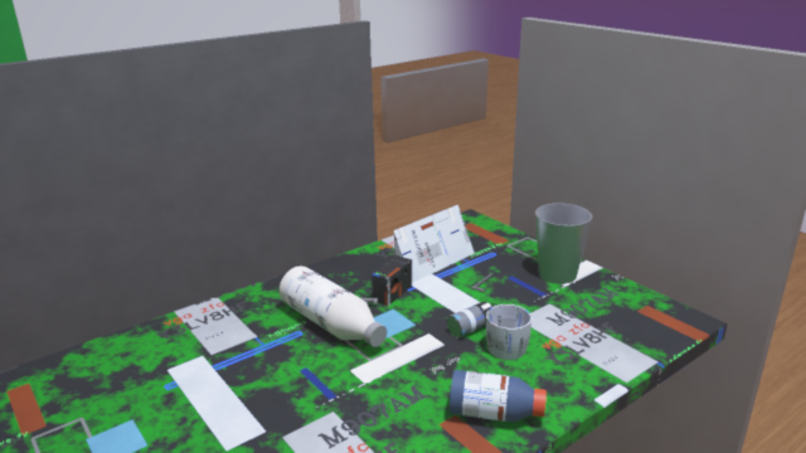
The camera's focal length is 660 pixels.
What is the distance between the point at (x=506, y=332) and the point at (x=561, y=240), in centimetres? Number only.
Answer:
22.1
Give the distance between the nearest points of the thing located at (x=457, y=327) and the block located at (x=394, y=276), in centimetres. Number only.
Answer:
10.7
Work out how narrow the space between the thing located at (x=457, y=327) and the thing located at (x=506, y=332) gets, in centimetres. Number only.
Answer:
2.0
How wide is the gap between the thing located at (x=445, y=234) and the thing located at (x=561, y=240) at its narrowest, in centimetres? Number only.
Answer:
12.0
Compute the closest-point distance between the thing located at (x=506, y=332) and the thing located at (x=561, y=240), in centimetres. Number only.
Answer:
16.1
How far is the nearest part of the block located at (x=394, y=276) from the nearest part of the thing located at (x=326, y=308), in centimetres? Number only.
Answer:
5.3
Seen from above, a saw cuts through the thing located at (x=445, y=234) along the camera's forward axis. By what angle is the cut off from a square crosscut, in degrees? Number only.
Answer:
43
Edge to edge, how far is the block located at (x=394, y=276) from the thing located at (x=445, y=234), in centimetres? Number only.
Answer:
0.7
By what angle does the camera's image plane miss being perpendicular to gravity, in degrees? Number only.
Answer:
65
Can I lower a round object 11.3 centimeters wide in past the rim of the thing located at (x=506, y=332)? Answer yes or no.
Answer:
no
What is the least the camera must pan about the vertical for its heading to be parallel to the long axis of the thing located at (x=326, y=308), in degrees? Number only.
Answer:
43
